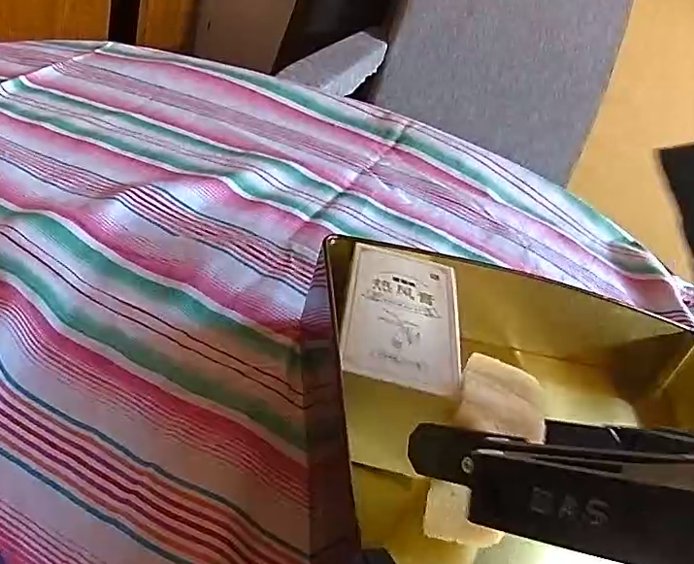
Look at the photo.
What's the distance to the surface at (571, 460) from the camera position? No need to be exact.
about 14 centimeters

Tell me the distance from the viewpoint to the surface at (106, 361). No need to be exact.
about 25 centimeters

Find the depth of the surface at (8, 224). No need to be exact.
about 30 centimeters

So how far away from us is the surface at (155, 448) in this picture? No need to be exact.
about 22 centimeters

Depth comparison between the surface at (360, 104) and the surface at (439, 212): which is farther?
the surface at (360, 104)

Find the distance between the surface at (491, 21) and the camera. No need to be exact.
about 96 centimeters

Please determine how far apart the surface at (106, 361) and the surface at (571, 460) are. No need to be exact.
about 20 centimeters

